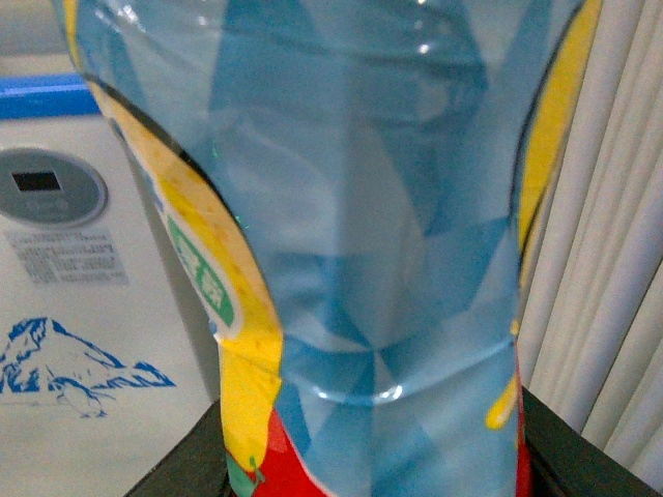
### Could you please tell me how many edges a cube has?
Twelve edges

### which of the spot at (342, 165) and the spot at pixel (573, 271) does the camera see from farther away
the spot at pixel (573, 271)

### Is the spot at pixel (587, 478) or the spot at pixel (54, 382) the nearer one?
the spot at pixel (587, 478)

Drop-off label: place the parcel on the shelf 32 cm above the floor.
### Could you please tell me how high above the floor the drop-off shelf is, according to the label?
32 cm

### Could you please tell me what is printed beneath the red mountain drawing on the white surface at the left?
The mountain drawing on the white surface is actually blue, not red.

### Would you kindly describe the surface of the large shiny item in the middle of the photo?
It has a glossy, creased surface that is mostly blue, with yellow along its edges and some red near the bottom.

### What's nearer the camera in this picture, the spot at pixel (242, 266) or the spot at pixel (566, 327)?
the spot at pixel (242, 266)

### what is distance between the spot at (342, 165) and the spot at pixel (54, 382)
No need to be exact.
about 64 cm

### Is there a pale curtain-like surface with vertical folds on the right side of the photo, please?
Yes, there is.

